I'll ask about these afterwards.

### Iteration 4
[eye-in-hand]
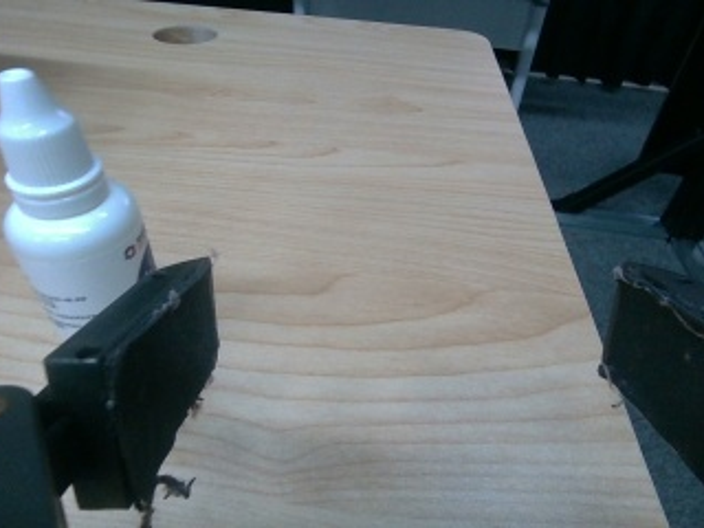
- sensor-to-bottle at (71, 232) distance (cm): 11.4
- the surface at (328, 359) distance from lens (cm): 15.3
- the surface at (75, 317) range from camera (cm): 12.0

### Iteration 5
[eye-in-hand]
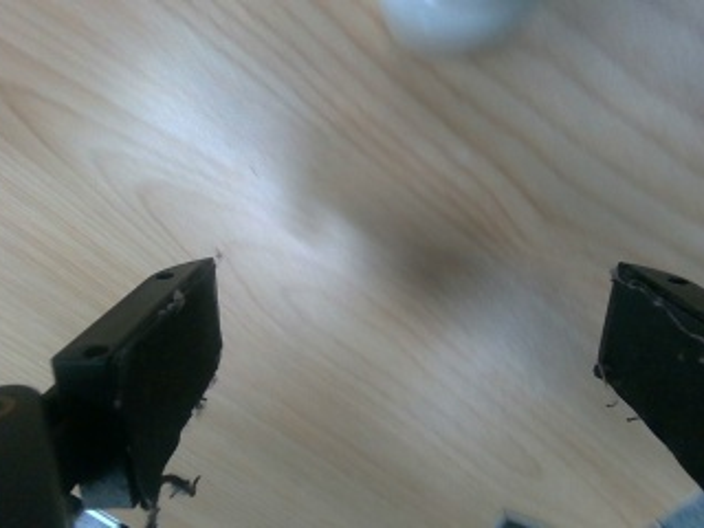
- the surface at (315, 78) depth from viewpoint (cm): 12.4
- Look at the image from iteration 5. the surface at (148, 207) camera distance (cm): 14.1
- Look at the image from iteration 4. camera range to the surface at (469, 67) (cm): 36.5

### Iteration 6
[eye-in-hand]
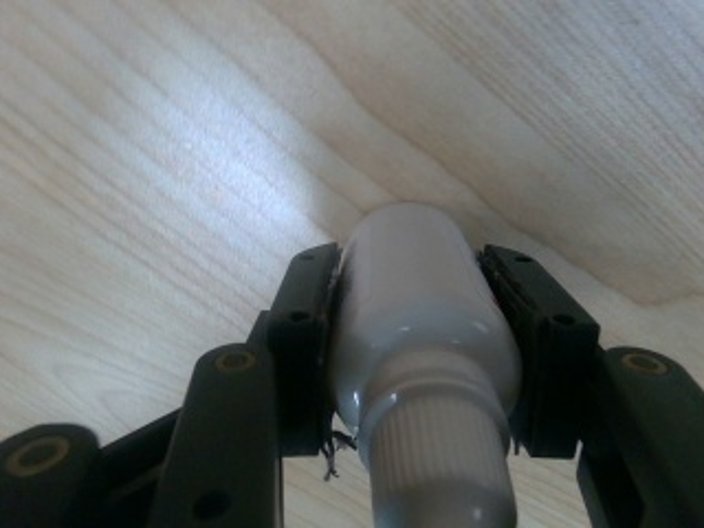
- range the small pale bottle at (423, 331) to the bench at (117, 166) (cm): 8.5
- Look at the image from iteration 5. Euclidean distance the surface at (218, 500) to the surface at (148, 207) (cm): 11.2

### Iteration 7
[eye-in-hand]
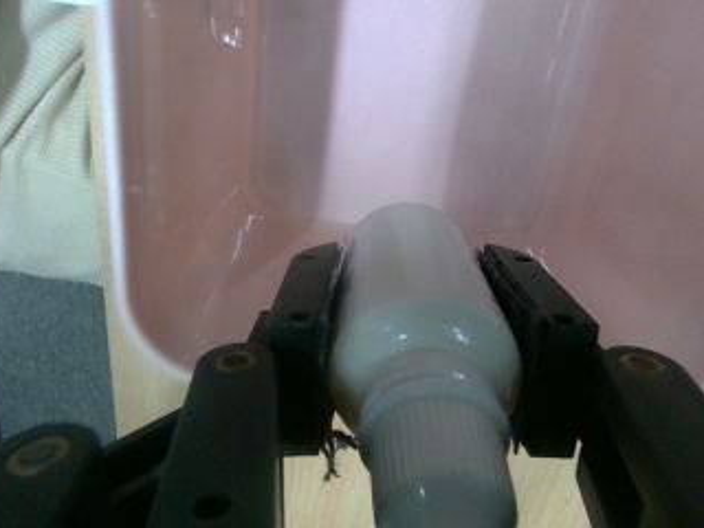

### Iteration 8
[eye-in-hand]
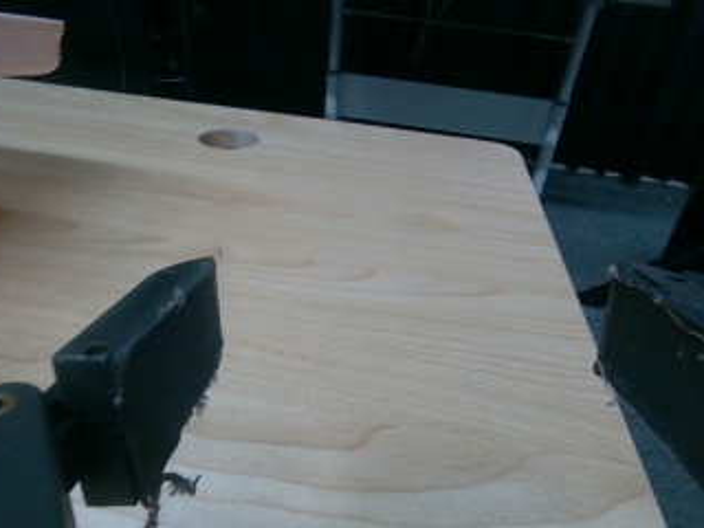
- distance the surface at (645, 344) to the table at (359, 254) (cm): 19.3
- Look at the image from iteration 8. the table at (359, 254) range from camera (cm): 26.7
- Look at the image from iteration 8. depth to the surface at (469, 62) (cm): 161.9
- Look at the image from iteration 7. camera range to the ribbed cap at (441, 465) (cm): 5.7
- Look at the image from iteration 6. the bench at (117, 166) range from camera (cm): 11.4
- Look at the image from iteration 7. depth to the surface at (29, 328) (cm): 93.8
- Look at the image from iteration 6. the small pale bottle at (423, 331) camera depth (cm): 7.1
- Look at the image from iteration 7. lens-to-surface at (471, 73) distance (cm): 20.7
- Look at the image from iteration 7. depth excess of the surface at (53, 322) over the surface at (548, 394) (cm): 85.4
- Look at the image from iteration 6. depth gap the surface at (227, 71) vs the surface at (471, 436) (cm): 4.3
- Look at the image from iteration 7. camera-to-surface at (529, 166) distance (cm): 22.3
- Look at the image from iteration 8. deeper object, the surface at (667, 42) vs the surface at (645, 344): surface at (667, 42)
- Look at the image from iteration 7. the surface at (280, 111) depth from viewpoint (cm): 21.5
